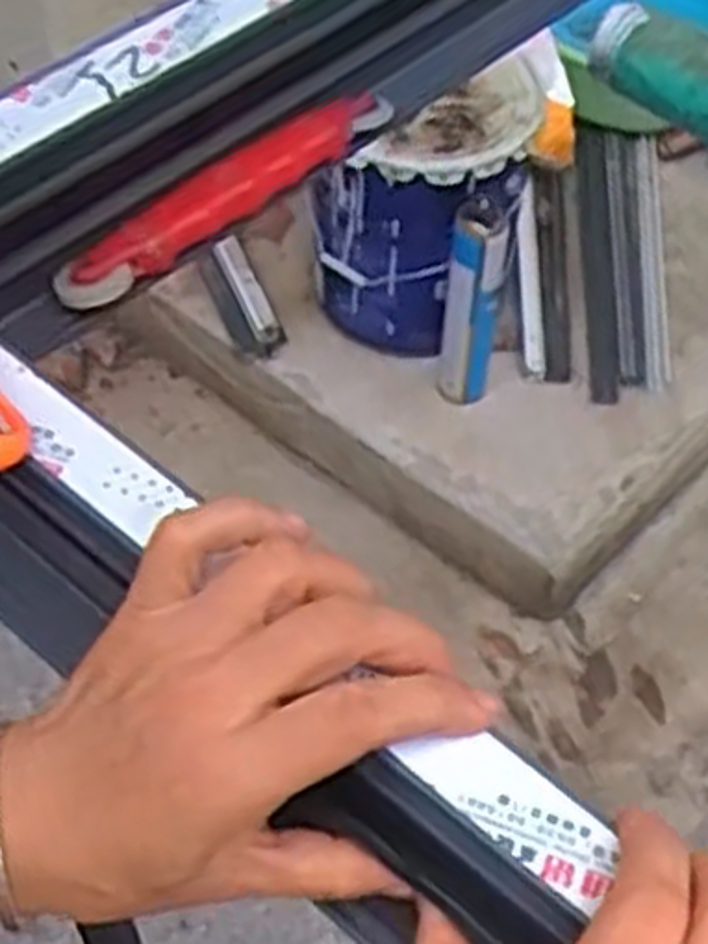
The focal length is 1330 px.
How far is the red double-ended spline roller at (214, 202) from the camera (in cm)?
60.5
